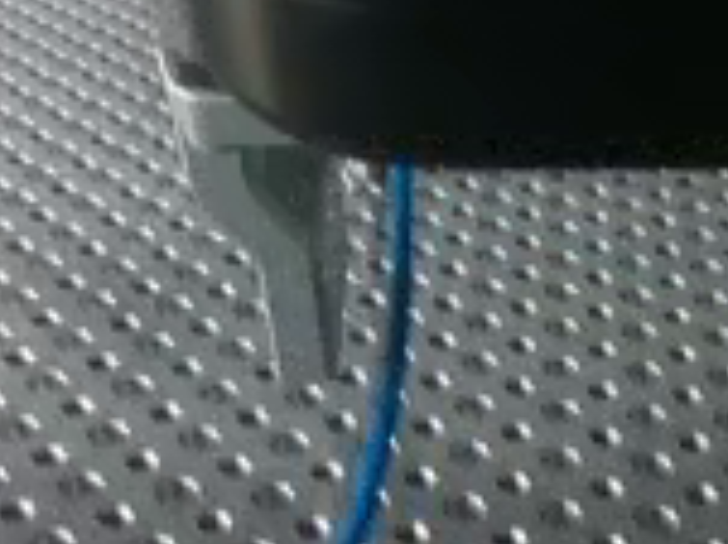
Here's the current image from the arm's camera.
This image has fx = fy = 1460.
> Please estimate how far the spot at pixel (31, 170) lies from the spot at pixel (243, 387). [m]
0.148
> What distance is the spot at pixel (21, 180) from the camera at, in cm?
45.3
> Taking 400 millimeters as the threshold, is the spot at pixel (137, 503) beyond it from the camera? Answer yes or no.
No
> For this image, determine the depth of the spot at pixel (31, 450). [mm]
321
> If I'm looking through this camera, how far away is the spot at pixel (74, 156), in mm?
469
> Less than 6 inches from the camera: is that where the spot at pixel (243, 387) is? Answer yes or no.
No
